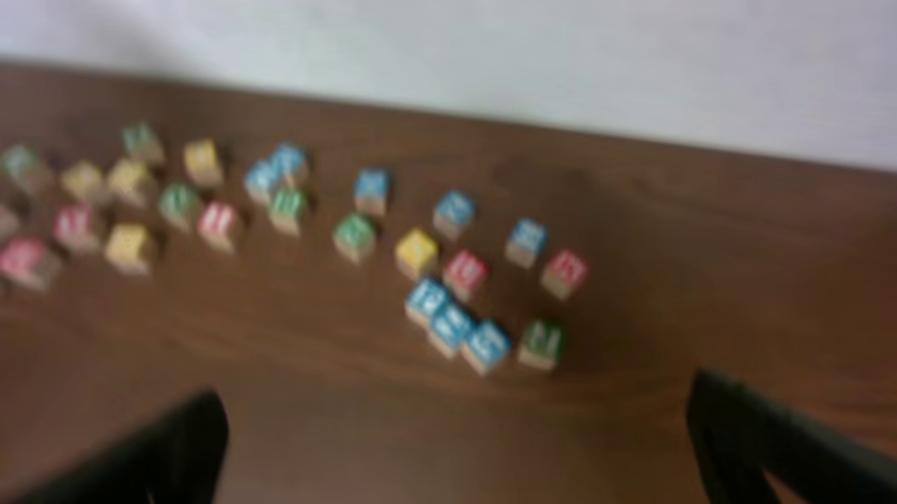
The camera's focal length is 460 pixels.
**Quick question: the blue block at pixel x=456, y=205 or the blue cube at pixel x=487, y=343, which is farther from the gripper's fingertips?**
blue block

**Would you say the green cube at pixel x=543, y=336 sits to the left of the gripper?**
No

**In image coordinates, must the blue block at pixel x=456, y=205 move up or down to reach the green cube at pixel x=543, y=336?**
down

